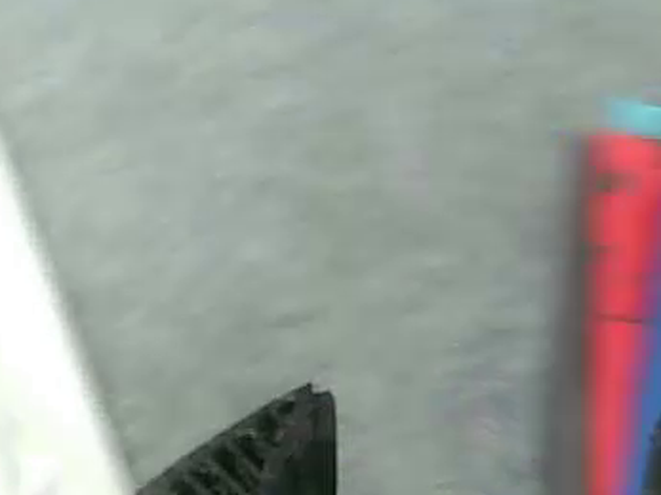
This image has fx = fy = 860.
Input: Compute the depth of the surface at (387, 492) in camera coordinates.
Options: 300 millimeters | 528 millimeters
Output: 300 millimeters
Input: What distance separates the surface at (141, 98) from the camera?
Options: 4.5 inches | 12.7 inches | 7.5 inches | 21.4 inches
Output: 12.7 inches
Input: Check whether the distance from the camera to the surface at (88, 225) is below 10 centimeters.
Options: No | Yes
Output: No
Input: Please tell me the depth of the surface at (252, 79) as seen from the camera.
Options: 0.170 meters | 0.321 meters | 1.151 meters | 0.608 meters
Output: 0.321 meters
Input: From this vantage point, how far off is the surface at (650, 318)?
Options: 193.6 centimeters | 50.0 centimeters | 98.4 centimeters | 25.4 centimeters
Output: 25.4 centimeters
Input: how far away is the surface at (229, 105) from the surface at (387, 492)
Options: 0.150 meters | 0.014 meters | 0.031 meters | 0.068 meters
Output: 0.150 meters
